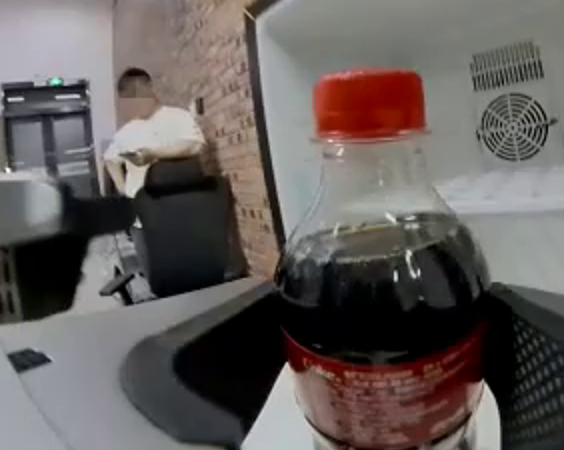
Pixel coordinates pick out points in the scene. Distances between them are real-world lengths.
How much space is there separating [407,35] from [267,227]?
48.40 inches

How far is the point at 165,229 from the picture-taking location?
1.682 meters

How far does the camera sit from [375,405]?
0.077 meters

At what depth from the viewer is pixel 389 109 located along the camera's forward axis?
0.206 ft

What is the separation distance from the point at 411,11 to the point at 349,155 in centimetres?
26.8

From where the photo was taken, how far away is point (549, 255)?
0.290 meters

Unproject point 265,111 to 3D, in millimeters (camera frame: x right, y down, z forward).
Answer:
(-21, -113, 299)

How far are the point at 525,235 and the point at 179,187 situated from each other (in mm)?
1628

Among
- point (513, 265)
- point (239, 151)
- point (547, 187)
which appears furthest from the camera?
point (239, 151)

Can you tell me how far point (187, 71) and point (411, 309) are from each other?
225.0 cm

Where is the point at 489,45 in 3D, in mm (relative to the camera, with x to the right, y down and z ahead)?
(241, -207, 255)

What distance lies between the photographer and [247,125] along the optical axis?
1.382 meters

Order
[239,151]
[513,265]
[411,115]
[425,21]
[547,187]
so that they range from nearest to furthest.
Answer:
[411,115] → [547,187] → [425,21] → [513,265] → [239,151]

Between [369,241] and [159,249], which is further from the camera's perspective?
[159,249]

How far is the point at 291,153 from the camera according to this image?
1.017 feet

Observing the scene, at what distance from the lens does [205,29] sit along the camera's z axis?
1.577 metres

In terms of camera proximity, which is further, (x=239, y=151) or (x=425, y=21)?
(x=239, y=151)

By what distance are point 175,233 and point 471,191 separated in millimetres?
1619

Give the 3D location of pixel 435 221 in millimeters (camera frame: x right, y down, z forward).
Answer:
(38, 1, 72)

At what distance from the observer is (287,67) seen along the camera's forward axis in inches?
11.51

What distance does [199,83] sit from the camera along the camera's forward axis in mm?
1789

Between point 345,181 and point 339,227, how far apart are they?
12 millimetres

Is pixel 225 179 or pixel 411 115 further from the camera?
pixel 225 179
